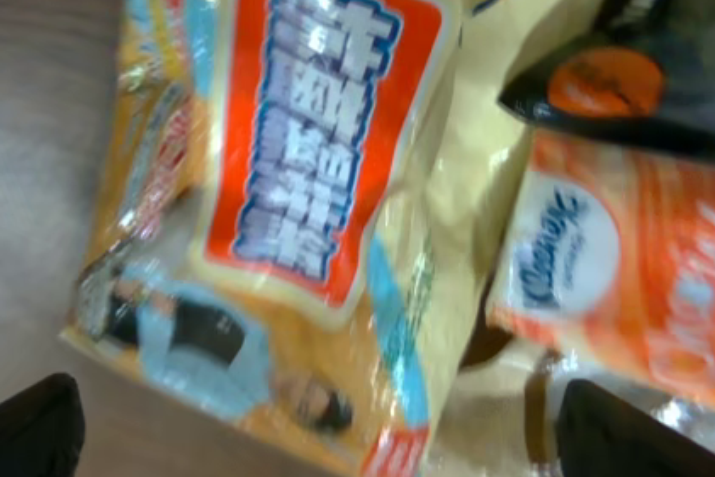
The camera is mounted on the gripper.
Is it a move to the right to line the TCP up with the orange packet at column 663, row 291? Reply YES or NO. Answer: YES
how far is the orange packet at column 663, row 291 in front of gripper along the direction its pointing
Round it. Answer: Approx. 3 centimeters.
